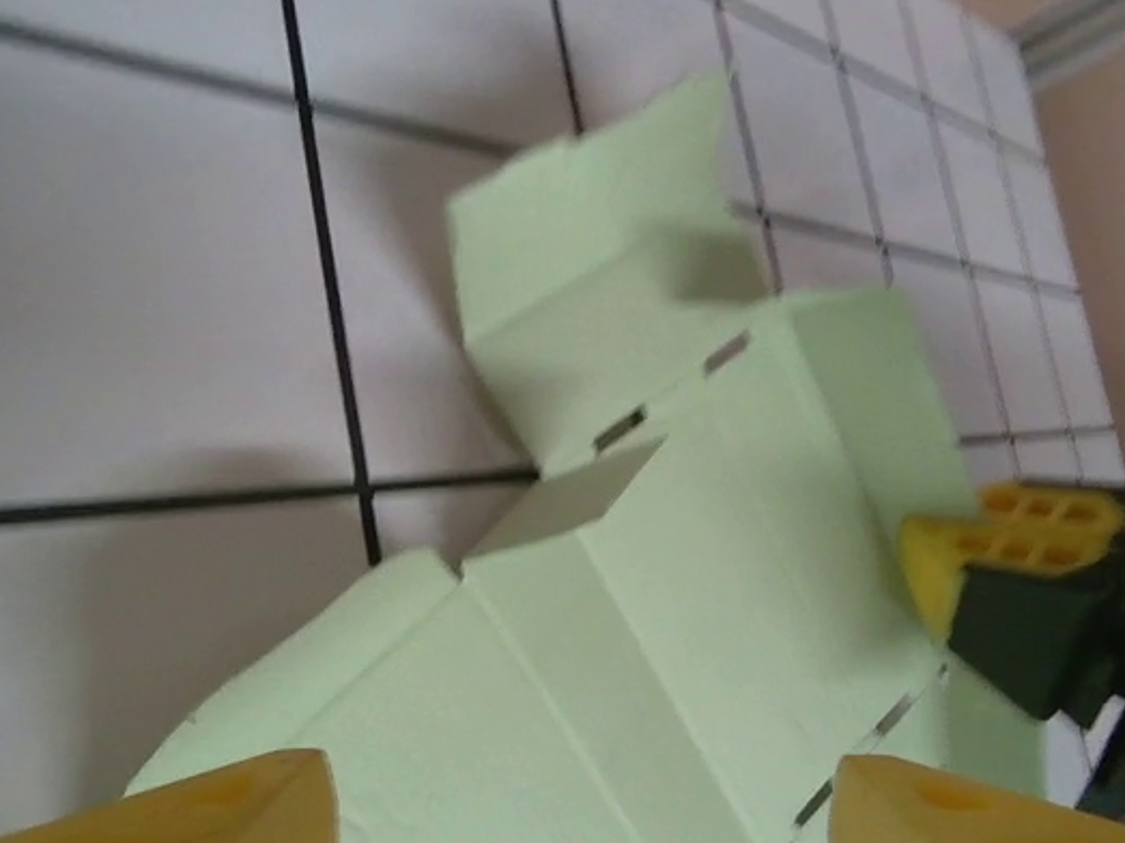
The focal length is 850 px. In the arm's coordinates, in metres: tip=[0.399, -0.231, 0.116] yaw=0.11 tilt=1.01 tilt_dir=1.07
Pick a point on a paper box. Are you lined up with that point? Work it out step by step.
Paper box: at (586, 736)
Spot straight below the gripper: (221, 772)
Error right in the image: about 0.098 m
Error up in the image: about 0.009 m
Image right, in the arm's axes = (cos(yaw), sin(yaw)) = (cos(0.11), sin(0.11)) = (0.994, 0.110)
Image up, in the arm's axes = (-sin(yaw), cos(yaw)) = (-0.110, 0.994)
Move = error right * image right + error up * image up = 0.098 * (0.994, 0.110) + 0.009 * (-0.110, 0.994) = (0.096, 0.020) m
Goal = tip + move = (0.399, -0.231) + (0.096, 0.020) = (0.495, -0.211) m
Distance to move = sqrt(0.096^2 + 0.020^2) = 0.098 m
Lined up (within 0.02 m)? 0.098 >= 0.02, so no
